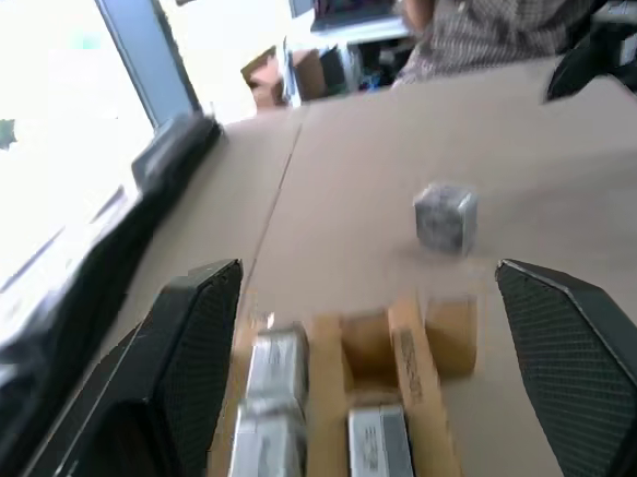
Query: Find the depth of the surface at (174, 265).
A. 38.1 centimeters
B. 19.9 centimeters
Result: A
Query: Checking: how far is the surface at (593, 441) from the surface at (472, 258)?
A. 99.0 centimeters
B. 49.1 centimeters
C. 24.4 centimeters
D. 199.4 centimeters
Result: C
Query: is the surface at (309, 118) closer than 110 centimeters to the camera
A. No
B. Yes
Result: B
